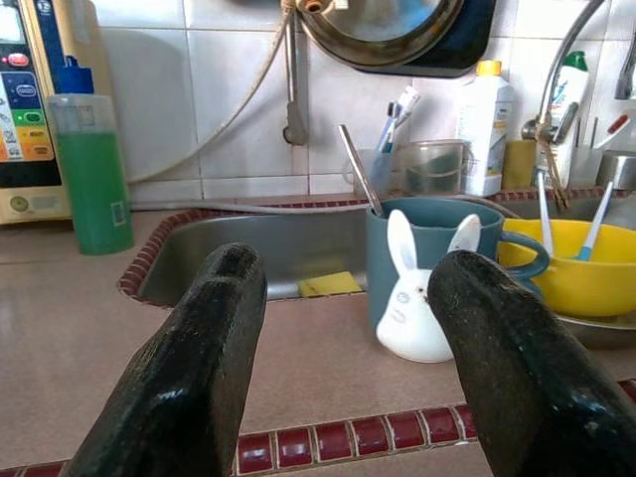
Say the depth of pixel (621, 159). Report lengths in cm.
76.7 cm
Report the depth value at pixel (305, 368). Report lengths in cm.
25.5 cm
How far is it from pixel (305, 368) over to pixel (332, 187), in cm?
52.4 cm
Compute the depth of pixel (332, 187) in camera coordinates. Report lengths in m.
0.748 m
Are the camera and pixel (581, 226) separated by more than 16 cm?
yes
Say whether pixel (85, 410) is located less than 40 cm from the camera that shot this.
yes
